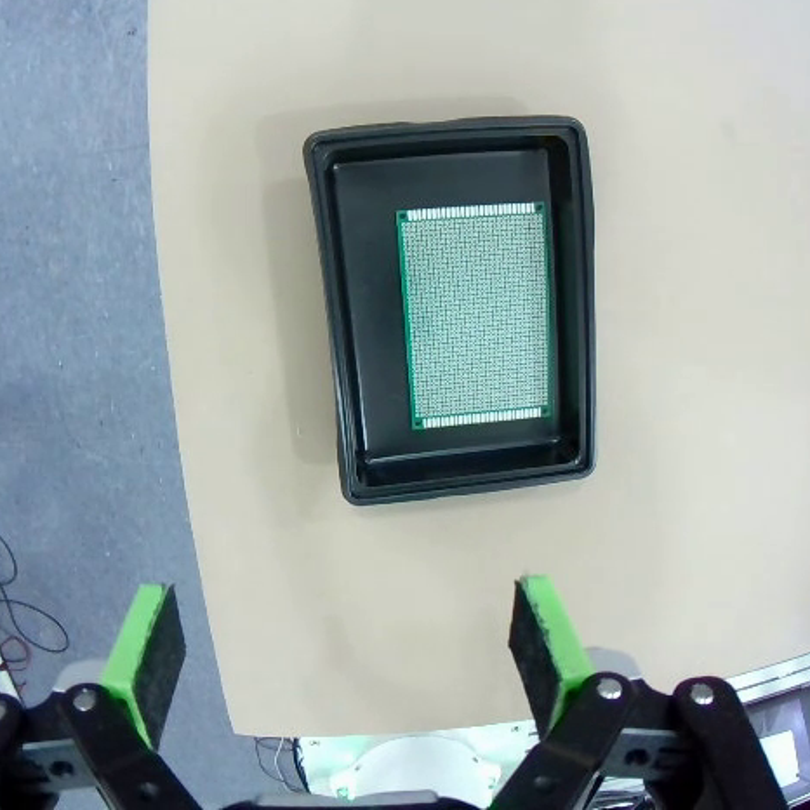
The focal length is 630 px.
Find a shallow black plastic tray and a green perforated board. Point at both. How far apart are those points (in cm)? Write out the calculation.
Shallow black plastic tray: at (367, 171), depth ≈ 30.6 cm
Green perforated board: at (475, 261), depth ≈ 32.0 cm
Difference across the image ≈ 7.2 cm
Depth difference = 32.0 - 30.6 = 1.4 cm
Straight-line distance = √(difference across the image² + depth difference²) = √(7.2² + 1.4²) = 7.3 cm
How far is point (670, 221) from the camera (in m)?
0.32
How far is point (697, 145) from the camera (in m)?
0.30
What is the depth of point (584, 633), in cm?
39.5
